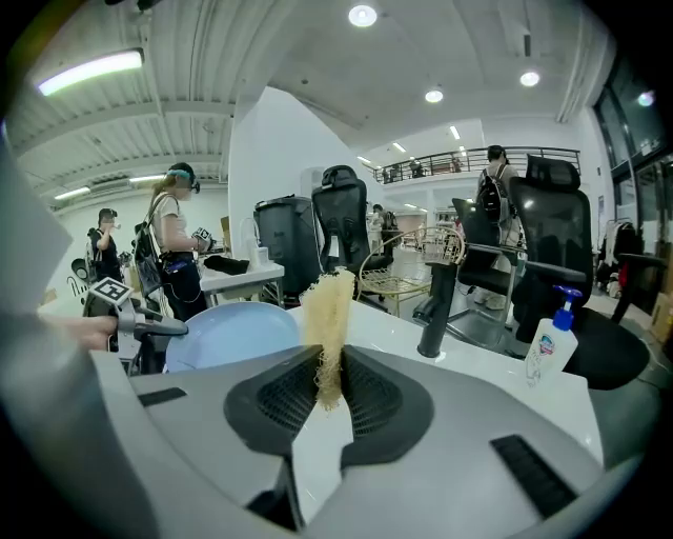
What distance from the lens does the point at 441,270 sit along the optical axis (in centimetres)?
23.1

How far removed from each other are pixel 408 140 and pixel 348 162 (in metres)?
3.444

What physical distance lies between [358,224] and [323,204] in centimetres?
34.9

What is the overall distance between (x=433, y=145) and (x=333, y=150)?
4048 millimetres

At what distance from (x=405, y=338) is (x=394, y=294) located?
11.38 inches

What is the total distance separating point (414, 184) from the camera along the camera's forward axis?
5.031 meters

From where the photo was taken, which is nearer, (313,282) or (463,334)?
(463,334)

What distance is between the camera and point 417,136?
4415mm

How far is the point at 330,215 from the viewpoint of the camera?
3.924 feet

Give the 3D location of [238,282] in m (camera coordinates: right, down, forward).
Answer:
(-0.531, 0.079, 0.789)

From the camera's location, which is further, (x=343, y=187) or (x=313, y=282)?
(x=313, y=282)

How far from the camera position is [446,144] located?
397.8 cm

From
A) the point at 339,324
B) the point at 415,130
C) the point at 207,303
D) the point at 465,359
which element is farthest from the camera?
the point at 415,130

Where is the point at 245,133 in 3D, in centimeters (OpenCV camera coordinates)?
(-103.7, -156.2, 135.9)

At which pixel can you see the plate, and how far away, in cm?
[236, 332], 29.5 cm

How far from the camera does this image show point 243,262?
1261 millimetres

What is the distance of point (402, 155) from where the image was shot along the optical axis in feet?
17.020

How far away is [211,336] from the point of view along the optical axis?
10.28 inches

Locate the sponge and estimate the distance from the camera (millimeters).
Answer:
[329, 306], 114 millimeters
